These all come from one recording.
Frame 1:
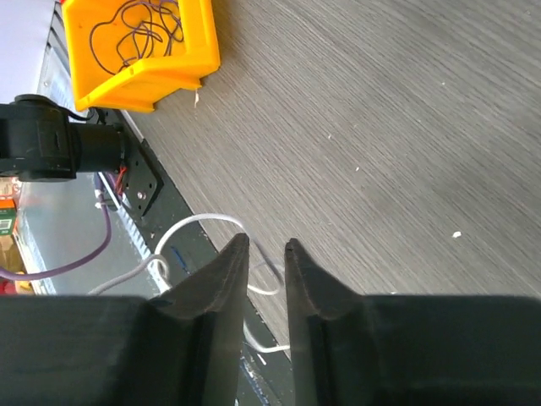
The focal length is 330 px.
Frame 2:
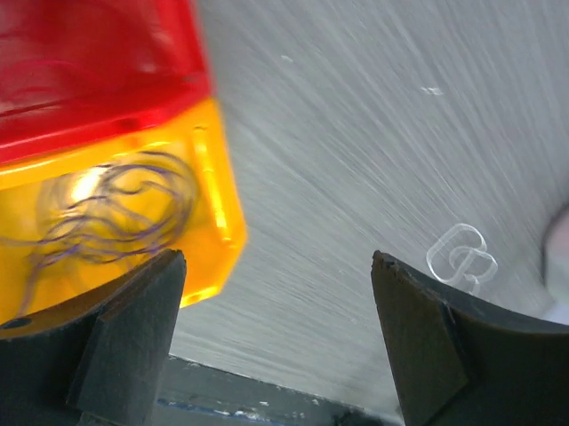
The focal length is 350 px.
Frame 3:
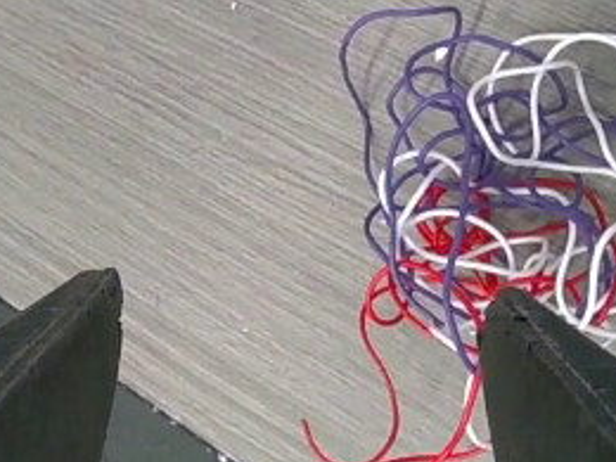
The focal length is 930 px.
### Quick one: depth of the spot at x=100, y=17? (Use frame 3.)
The spot at x=100, y=17 sits about 0.36 meters away.

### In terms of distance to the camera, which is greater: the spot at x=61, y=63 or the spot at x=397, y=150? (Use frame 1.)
I'd go with the spot at x=61, y=63.

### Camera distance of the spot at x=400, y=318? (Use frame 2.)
0.11 meters, roughly.

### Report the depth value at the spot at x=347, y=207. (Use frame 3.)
It's roughly 0.33 meters from the lens.

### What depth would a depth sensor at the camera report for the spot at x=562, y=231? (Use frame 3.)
0.30 meters from the camera.

